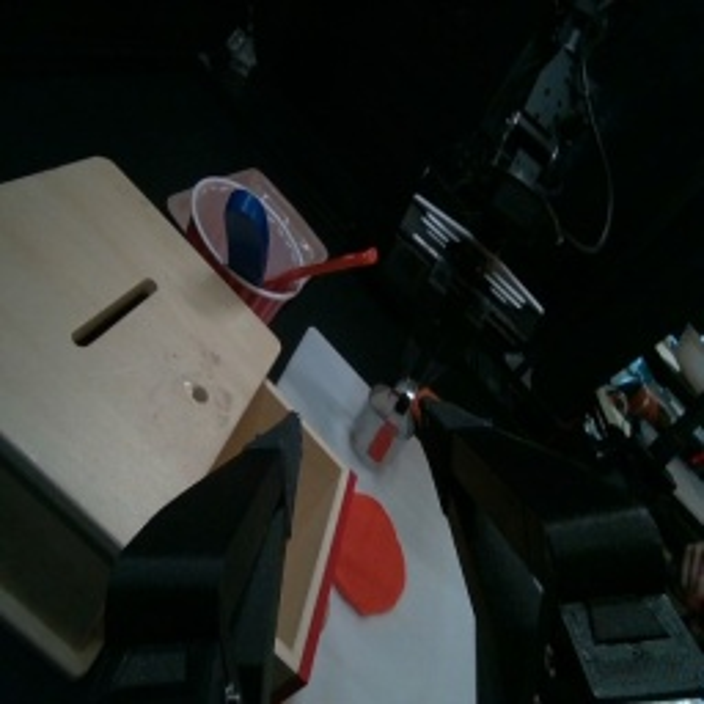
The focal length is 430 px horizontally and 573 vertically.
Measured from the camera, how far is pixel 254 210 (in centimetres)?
27.8

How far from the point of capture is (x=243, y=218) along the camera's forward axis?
276 mm

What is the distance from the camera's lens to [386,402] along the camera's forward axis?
41.8cm
